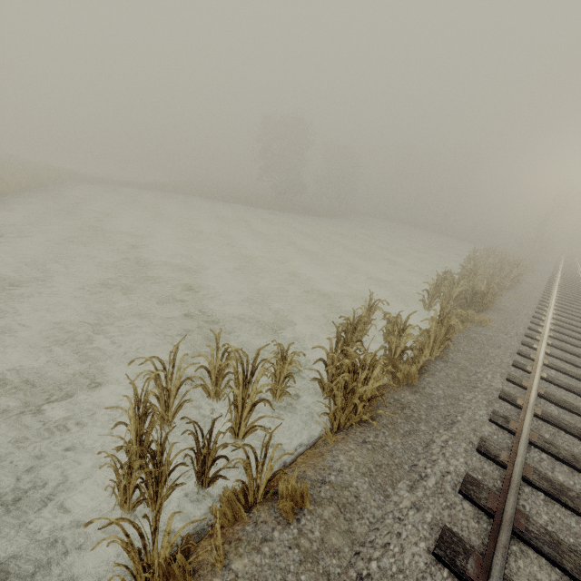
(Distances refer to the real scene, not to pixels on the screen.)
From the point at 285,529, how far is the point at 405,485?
1697 mm

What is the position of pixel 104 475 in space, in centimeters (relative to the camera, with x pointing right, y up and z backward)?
(-255, -254, -399)

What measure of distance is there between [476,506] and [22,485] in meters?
5.68

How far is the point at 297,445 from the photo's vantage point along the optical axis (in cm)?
494

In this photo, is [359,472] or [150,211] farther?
[150,211]

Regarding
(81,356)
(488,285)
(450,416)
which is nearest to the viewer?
(450,416)

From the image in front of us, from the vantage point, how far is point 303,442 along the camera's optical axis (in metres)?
5.00

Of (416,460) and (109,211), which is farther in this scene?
(109,211)

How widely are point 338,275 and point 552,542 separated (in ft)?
41.7

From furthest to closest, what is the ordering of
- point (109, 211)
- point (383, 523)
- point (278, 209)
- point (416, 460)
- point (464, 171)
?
1. point (464, 171)
2. point (278, 209)
3. point (109, 211)
4. point (416, 460)
5. point (383, 523)

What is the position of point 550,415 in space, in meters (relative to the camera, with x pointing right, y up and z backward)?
(4.93, -2.37, -5.51)

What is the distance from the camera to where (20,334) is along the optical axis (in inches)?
248

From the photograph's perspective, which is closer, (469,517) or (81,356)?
(469,517)

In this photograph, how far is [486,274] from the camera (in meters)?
16.4

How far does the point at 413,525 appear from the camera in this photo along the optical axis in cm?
323

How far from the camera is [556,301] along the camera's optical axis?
48.2 ft

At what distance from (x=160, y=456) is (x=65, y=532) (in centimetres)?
142

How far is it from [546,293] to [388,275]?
8.69 meters

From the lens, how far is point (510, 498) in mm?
3473

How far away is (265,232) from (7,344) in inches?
719

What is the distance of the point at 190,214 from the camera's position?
2373 centimetres
